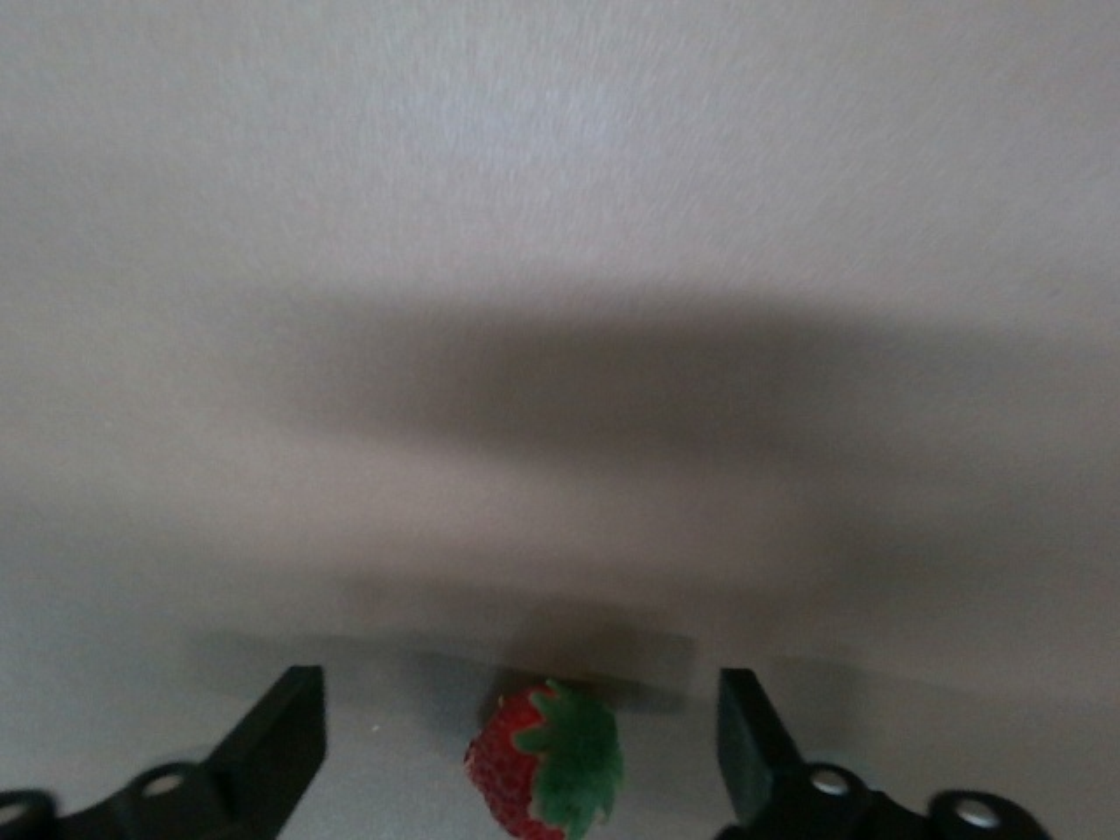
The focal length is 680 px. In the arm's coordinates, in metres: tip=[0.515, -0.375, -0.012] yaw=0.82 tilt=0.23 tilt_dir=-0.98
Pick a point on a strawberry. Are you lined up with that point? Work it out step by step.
Strawberry: at (545, 763)
Where the gripper would land: (523, 683)
Error right in the image ≈ 0.007 m
Error up in the image ≈ 0.003 m
Image right, in the arm's axes = (cos(yaw), sin(yaw)) = (cos(0.82), sin(0.82)) = (0.682, 0.731)
Image up, in the arm's axes = (-sin(yaw), cos(yaw)) = (-0.731, 0.682)
Move = error right * image right + error up * image up = 0.007 * (0.682, 0.731) + 0.003 * (-0.731, 0.682) = (0.003, 0.007) m
Target = tip + move = (0.515, -0.375) + (0.003, 0.007) = (0.518, -0.368) m
Length of the move = sqrt(0.003^2 + 0.007^2) = 0.008 m
Lined up (within 0.02 m)? 0.008 < 0.02, so yes
